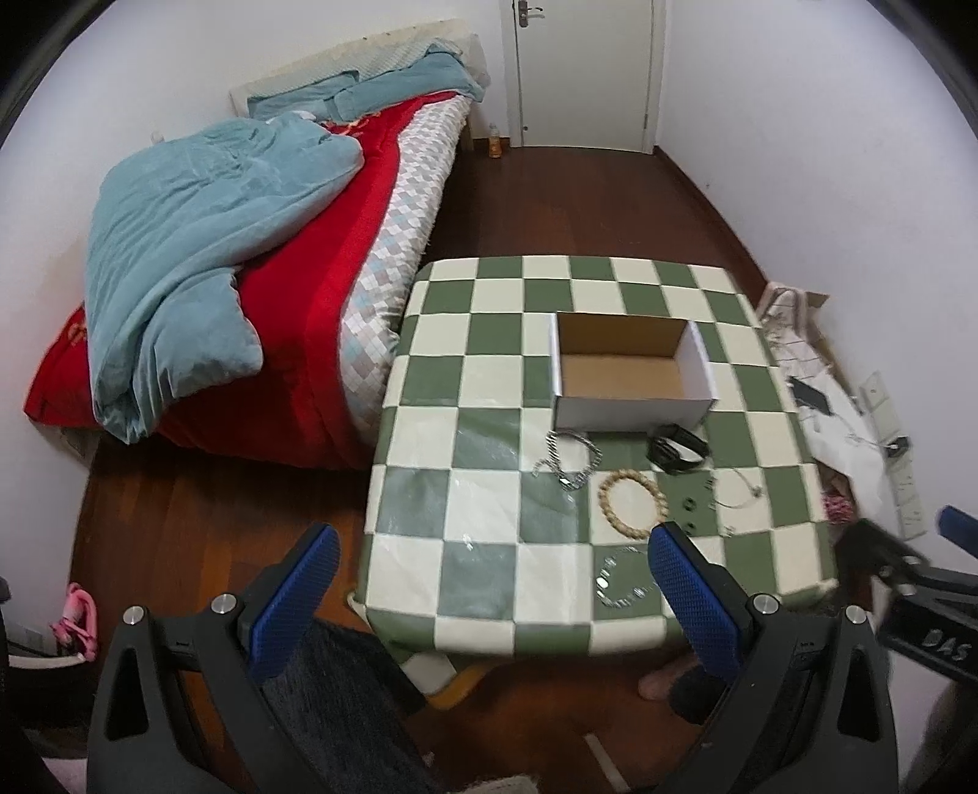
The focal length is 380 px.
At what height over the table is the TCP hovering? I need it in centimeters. 25.0 cm
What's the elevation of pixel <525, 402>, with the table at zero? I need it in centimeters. 0.0 cm
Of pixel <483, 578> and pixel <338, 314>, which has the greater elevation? pixel <338, 314>
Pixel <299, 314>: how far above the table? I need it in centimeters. 5.4 cm
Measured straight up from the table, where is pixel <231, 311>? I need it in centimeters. 10.7 cm
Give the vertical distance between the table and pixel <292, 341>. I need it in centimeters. 3.7 cm
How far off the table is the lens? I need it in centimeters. 38.0 cm
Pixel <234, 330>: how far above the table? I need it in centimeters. 9.1 cm
